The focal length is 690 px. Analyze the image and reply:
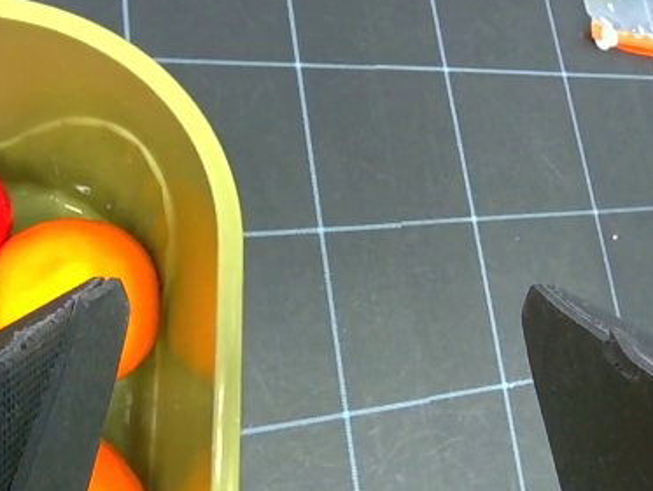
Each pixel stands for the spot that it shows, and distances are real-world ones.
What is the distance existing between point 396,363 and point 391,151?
134mm

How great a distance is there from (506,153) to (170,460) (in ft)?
1.039

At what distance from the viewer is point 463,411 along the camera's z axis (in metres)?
0.420

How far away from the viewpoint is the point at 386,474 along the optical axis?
39.4 cm

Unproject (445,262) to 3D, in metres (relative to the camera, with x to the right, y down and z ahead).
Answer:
(0.076, 0.010, 0.439)

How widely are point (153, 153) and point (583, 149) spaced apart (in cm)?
35.5

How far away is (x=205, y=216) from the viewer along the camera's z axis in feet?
0.748

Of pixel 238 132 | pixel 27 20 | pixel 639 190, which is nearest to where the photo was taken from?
pixel 27 20

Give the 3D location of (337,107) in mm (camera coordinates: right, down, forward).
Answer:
(7, -88, 435)

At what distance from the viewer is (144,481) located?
0.302m

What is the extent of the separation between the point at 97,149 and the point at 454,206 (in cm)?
24.3

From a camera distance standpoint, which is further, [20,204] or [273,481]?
[273,481]

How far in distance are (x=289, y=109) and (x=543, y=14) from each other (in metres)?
0.230

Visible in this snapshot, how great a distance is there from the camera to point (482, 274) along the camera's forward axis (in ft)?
1.464

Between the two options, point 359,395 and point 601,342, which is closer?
point 601,342

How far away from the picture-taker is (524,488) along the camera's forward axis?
423 millimetres

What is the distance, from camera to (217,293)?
21.3 cm

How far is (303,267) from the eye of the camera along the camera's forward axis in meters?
0.405

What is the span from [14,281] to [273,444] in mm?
175

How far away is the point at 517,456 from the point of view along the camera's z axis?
0.426 meters

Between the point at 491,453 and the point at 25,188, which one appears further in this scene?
the point at 491,453

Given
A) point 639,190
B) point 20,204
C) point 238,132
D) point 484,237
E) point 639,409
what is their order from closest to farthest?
point 639,409 → point 20,204 → point 238,132 → point 484,237 → point 639,190

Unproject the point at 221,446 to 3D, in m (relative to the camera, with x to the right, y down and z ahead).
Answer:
(-0.030, 0.058, 0.202)
